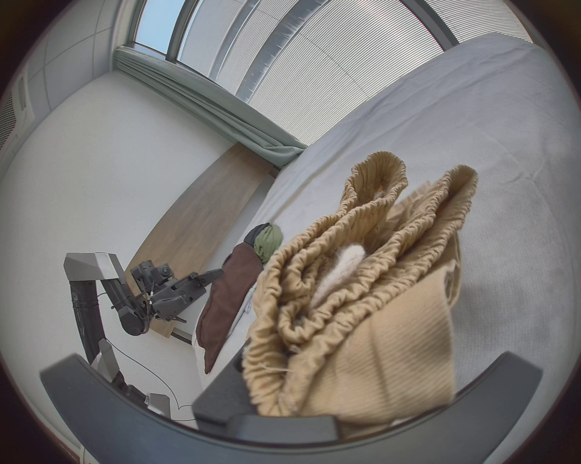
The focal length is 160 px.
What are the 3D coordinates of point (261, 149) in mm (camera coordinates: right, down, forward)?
(-223, -659, 1141)

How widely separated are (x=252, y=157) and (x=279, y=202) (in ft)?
2.55

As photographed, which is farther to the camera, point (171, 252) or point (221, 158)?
point (221, 158)

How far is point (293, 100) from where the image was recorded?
90.8 cm

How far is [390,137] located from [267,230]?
44.1 centimetres

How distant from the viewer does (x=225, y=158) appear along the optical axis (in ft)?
3.68

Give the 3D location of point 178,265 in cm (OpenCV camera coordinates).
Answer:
(-62.6, 18.6, 76.4)

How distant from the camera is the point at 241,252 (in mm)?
547

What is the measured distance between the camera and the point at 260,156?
1299mm

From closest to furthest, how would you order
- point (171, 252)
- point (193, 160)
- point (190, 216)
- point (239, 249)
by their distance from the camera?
point (239, 249)
point (171, 252)
point (190, 216)
point (193, 160)

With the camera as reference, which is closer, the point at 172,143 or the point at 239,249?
the point at 239,249

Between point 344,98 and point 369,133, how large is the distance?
728mm

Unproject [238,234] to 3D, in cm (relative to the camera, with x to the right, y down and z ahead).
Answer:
(-34.5, 1.4, 103.7)

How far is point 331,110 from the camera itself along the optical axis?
2.956 feet

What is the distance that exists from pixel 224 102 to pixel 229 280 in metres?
1.26

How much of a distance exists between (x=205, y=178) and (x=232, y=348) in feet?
3.46

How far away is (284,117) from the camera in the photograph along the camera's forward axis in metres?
1.02

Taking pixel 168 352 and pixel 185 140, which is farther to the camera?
pixel 185 140

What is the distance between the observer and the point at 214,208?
976mm

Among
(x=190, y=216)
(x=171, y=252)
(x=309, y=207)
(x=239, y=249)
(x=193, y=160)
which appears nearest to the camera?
(x=309, y=207)

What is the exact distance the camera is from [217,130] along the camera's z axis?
1.15 meters

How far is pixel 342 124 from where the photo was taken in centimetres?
74.2

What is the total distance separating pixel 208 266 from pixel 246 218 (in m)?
0.42
